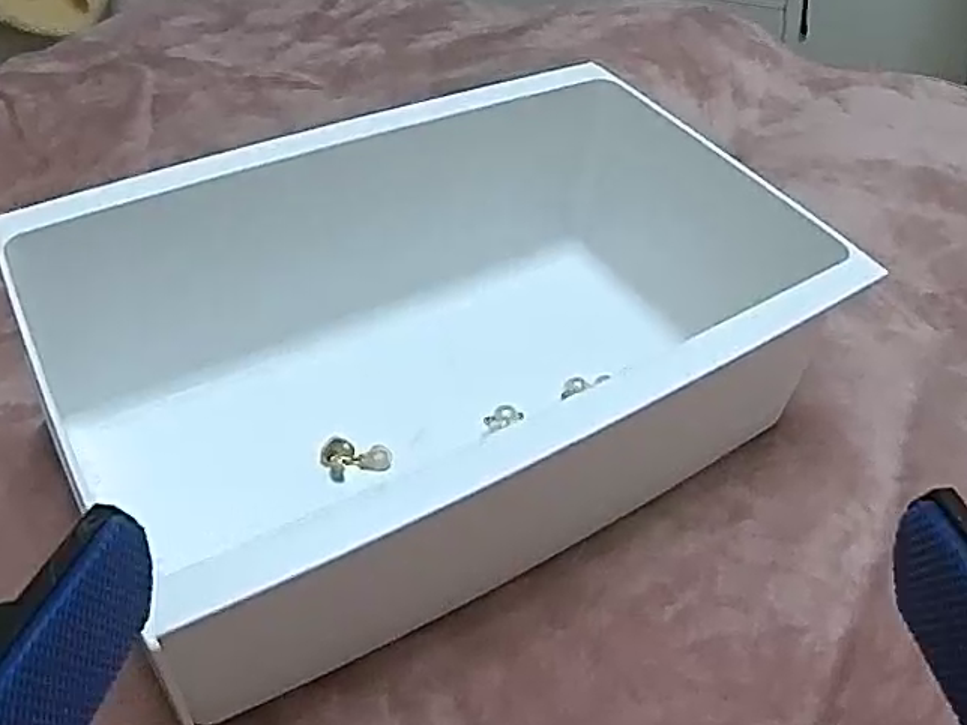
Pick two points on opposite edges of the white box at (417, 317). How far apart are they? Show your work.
True span ≈ 18.8 cm
Edge pixels: (302, 134), (562, 548)
Apparent span = √((562 - 302)² + (548 - 134)²) = 489 px
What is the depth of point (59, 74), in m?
0.88
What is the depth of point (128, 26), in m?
1.02
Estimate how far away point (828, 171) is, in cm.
60.0
